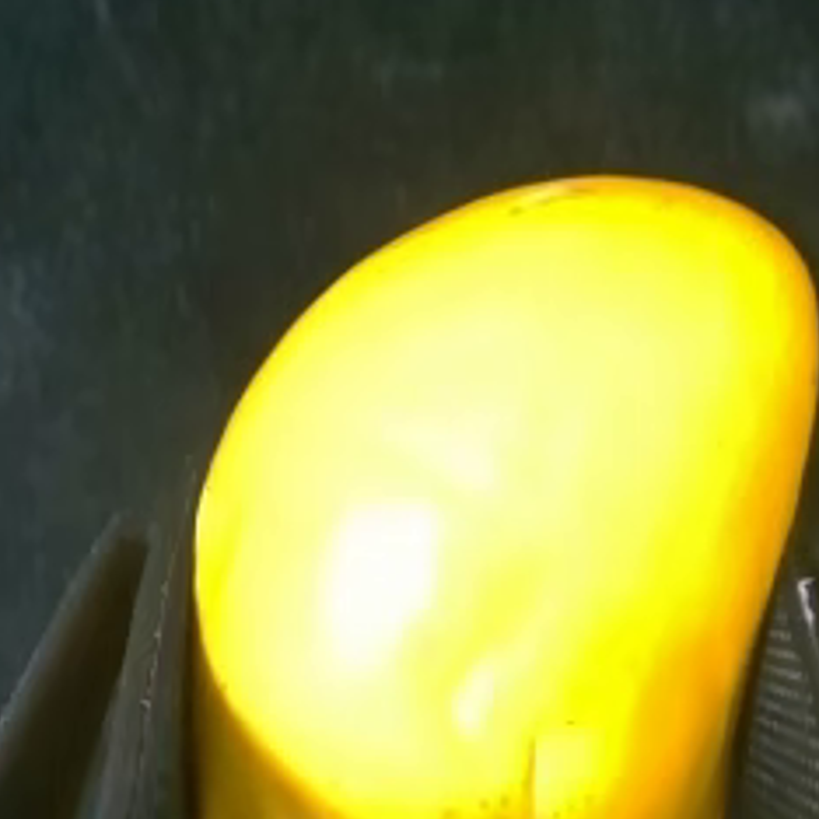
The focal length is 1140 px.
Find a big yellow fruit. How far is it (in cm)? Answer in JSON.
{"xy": [495, 519], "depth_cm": 9.7}
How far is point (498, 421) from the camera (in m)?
0.10
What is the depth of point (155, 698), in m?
0.10
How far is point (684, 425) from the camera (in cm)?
10.0
